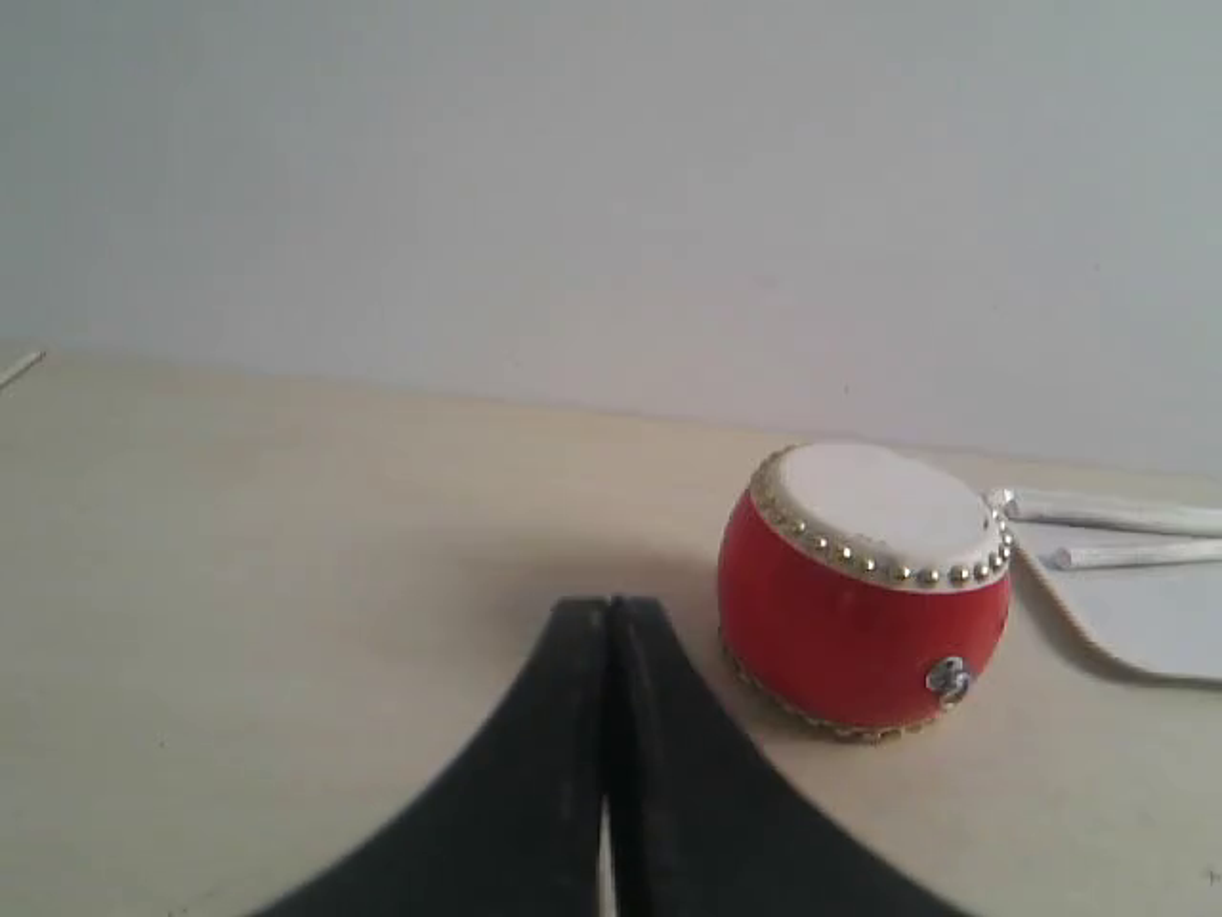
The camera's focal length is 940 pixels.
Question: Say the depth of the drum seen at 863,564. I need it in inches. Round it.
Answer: About 16 in from the camera.

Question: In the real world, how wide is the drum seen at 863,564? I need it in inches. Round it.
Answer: The drum seen at 863,564: about 5 in.

